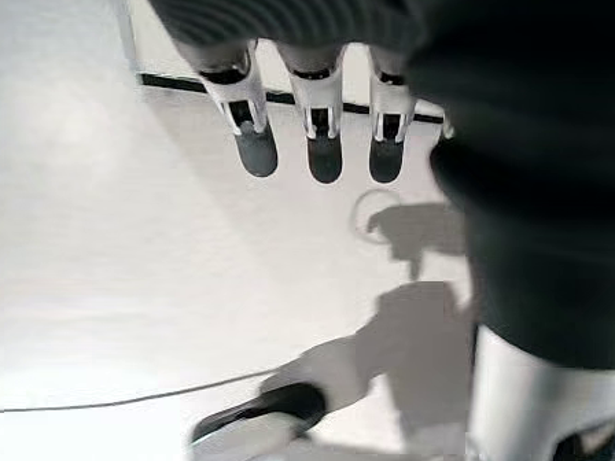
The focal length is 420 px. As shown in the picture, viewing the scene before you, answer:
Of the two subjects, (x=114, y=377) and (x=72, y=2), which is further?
(x=72, y=2)

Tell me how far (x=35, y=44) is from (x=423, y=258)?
719mm

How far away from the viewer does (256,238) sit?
711 mm

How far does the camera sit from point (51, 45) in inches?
30.56

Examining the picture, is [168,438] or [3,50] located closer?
[168,438]

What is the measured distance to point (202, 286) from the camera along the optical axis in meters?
0.662

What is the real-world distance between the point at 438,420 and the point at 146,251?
533mm

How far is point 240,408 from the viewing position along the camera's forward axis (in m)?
0.577

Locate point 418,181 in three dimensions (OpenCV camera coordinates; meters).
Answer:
(0.212, -0.092, 0.807)

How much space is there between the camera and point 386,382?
0.654 metres

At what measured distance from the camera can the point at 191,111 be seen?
30.65 inches

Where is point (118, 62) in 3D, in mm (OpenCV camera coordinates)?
(-306, -270, 789)

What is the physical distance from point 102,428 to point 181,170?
1.314ft

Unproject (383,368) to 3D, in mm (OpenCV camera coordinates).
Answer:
(126, 227, 663)

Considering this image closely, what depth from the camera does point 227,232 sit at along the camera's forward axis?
70.4 cm

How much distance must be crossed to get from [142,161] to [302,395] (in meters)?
0.447

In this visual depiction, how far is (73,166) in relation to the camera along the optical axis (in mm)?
702

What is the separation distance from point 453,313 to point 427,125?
0.370 meters

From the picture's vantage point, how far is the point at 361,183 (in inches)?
30.95

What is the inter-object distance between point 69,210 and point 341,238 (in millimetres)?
412
